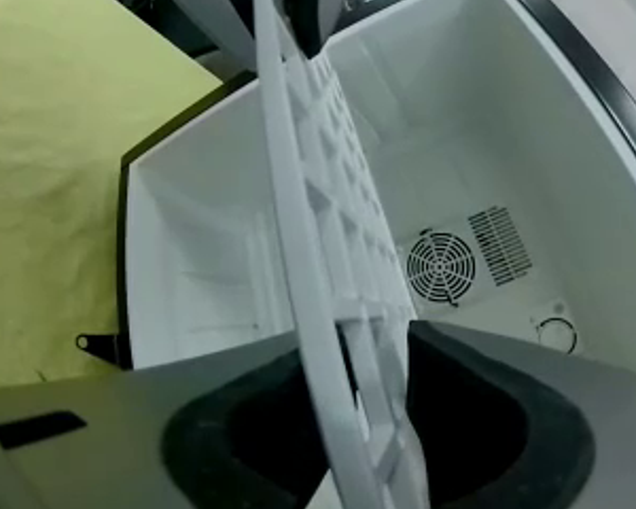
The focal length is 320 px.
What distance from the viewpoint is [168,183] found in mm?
364

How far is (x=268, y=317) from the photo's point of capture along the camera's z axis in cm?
45.6

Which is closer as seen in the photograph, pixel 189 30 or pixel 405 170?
pixel 405 170

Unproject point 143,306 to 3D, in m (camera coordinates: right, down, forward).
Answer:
(-0.173, 0.057, 0.322)

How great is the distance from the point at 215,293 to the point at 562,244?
40.3cm

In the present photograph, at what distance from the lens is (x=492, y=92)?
0.28 meters

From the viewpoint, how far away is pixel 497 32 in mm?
195

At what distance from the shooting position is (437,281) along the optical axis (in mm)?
361

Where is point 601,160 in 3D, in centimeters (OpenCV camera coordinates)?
(17.2, -4.8, 14.3)

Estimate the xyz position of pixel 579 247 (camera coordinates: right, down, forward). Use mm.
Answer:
(237, 7, 240)

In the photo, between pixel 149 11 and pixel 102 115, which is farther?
pixel 149 11

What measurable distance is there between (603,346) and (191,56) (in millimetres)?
985

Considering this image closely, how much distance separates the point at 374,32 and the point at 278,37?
0.17 m

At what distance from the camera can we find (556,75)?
14.7 centimetres

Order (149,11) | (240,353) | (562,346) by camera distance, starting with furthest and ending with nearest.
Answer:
(149,11) > (562,346) > (240,353)

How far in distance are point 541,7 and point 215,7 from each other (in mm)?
216

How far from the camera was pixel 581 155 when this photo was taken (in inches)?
6.49

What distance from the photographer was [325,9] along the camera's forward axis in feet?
0.34

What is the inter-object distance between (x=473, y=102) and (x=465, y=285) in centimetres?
22.5

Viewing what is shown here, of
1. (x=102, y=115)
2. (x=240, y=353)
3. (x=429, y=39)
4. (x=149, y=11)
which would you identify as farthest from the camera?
(x=149, y=11)

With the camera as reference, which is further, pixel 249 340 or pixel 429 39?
pixel 249 340

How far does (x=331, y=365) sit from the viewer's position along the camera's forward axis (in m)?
0.07

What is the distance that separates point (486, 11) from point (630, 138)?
0.16m
